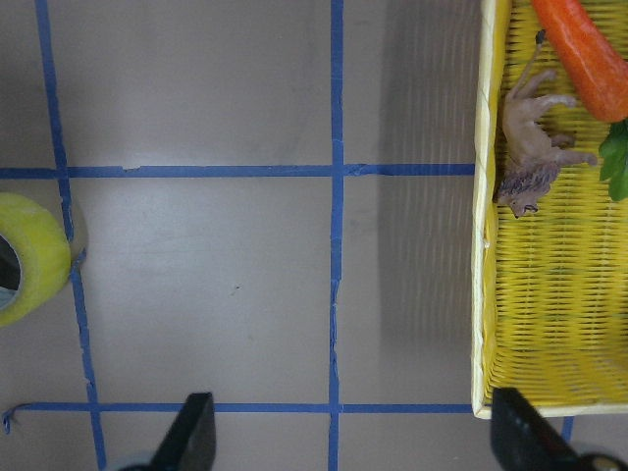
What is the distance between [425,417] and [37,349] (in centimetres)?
39.2

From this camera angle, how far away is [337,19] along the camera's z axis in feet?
1.210

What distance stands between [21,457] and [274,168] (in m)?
0.415

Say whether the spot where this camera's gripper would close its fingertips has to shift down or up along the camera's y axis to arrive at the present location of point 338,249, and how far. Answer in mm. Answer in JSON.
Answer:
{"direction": "up", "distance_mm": 46}

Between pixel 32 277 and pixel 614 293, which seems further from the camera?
pixel 614 293

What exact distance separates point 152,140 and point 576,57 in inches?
13.71

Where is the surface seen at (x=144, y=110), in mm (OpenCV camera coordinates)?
(-146, -109, 390)

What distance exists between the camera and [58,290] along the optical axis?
1.399ft

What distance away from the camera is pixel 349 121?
1.275 feet

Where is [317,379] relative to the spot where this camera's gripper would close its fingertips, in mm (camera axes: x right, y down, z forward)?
(-10, 83, 290)

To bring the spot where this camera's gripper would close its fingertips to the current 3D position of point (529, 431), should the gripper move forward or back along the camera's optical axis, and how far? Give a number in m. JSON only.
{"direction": "back", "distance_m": 0.041}

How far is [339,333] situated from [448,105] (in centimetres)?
22.8

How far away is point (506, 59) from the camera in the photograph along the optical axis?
36.7 cm

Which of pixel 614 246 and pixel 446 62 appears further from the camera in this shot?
pixel 614 246

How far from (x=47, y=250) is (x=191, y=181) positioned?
138 millimetres

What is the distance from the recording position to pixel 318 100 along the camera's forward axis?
0.385m

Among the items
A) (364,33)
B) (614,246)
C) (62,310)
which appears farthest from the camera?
(62,310)

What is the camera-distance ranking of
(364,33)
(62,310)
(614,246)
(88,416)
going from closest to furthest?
(364,33), (614,246), (62,310), (88,416)

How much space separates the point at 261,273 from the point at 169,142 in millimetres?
142

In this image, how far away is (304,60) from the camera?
377 mm

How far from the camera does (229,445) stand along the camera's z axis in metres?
0.472

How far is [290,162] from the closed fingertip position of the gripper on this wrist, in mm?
270

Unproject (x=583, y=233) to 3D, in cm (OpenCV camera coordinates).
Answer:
(23.7, -0.4, 40.2)

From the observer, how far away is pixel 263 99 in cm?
38.6

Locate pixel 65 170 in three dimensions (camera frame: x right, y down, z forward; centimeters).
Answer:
(-22.3, -6.0, 40.5)

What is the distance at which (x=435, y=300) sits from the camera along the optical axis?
16.84 inches

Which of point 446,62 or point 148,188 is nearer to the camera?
point 446,62
